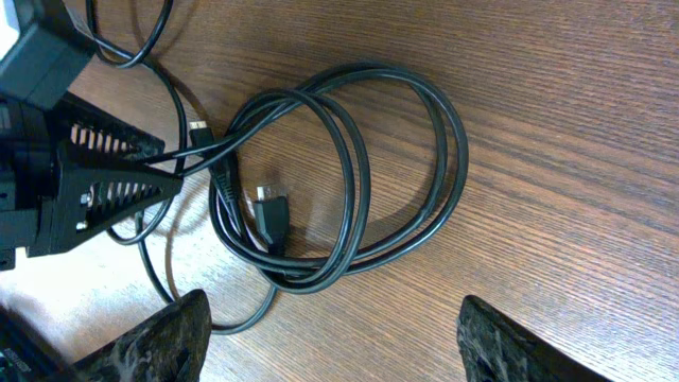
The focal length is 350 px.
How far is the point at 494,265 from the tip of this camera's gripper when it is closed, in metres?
0.12

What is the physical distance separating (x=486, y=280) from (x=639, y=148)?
0.09 metres

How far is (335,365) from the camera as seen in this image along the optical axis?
224mm

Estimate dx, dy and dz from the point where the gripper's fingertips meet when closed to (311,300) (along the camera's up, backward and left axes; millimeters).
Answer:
(-40, -136, 17)

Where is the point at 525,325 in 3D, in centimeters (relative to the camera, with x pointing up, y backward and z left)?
(-7.0, -17.6, -9.8)

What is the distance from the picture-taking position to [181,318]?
0.08 meters

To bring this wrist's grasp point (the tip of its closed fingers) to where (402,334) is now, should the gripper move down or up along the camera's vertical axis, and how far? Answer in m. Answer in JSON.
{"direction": "down", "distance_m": 0.052}

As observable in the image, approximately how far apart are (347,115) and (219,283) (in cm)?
16.5

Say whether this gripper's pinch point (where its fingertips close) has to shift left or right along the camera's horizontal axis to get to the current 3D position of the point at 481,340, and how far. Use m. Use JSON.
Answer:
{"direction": "right", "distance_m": 0.035}

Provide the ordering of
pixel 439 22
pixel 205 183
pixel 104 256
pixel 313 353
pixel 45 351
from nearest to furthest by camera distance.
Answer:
pixel 439 22, pixel 313 353, pixel 205 183, pixel 104 256, pixel 45 351

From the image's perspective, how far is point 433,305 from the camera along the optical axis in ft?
0.65

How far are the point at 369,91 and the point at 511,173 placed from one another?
0.09m

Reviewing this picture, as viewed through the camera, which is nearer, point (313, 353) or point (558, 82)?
point (558, 82)

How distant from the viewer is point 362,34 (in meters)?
0.21

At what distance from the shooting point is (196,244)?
0.28 meters

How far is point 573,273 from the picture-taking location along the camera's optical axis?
167 millimetres

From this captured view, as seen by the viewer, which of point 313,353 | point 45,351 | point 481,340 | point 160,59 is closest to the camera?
point 481,340

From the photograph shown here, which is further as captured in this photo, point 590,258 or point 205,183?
point 205,183

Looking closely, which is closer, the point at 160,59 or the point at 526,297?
the point at 526,297

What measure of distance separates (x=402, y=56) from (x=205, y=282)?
8.68 inches

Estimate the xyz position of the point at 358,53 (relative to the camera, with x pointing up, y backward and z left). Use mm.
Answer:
(85, -214, -13)

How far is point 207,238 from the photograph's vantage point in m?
0.27

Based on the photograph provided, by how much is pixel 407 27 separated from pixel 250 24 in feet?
0.39

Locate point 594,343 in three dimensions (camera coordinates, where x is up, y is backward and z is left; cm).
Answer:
(-7.4, -16.4, -12.4)

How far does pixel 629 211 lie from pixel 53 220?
0.938 ft

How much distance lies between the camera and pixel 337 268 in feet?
0.64

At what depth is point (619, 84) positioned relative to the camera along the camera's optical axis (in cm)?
15.9
